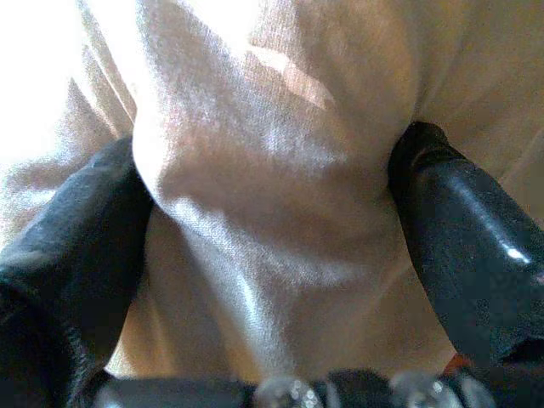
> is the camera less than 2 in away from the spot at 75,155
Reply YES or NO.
NO
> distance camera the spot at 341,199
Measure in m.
0.074 m
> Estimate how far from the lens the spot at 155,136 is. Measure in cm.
6.0 cm
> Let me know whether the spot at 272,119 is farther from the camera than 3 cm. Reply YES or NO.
YES
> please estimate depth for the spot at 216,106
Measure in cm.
6.0 cm
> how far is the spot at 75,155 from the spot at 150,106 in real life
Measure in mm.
32 mm
